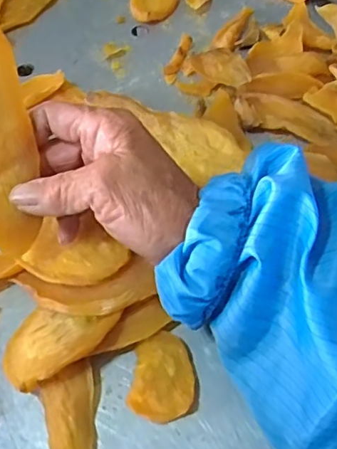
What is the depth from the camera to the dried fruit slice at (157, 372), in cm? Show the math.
Edges: (162, 330), (162, 424)
True size across the line of sight ≈ 5.1 cm
Apparent size = 424 − 330 = 94 px
Focal length ≈ 540 px
Distance from the camera = focal length × true size / apparent size = 540 × 5.1 / 94 = 29.3 cm
